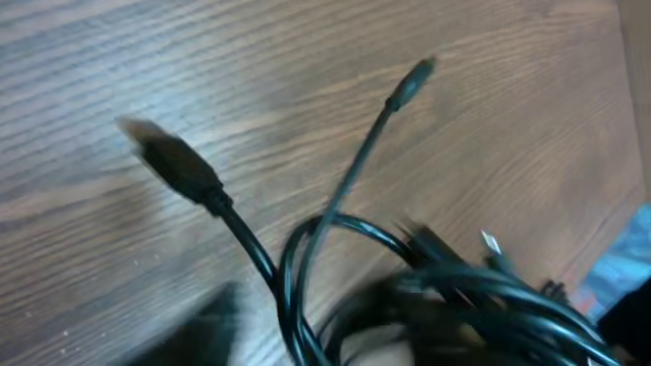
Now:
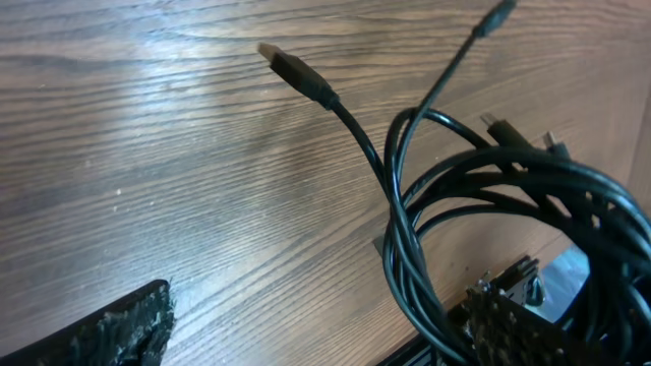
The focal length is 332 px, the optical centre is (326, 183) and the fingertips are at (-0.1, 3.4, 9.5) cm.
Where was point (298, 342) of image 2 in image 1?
out of view
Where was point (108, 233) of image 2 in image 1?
out of view
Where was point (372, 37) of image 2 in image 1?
[301, 117]
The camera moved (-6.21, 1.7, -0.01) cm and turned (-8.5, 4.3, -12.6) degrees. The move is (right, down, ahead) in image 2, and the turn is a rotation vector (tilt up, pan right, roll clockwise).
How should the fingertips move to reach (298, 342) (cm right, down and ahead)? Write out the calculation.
Match in image 1: out of view, so can't triangulate
Depth by eye: about 30.9 cm
Right of the camera = (x - centre x) * depth / focal length = (298 - 326) * 30.9 / 332 = -2.6 cm
Down from the camera = (y - centre y) * depth / focal length = (342 - 183) * 30.9 / 332 = 14.8 cm
From the fingertips = (right, down, depth) - fingertips = (-2.6, 14.8, 30.9) - (-0.1, 3.4, 9.5) = (-2.5, 11.4, 21.4) cm
Between the fingers? no
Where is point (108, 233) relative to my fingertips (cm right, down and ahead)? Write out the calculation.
Match in image 1: out of view, so can't triangulate
Depth by eye: about 19.9 cm
Right of the camera: about -13.3 cm
Down from the camera: about 3.0 cm
From the fingertips = (right, down, depth) - fingertips = (-13.3, 3.0, 19.9) - (-0.1, 3.4, 9.5) = (-13.2, -0.4, 10.4) cm
Between the fingers? no
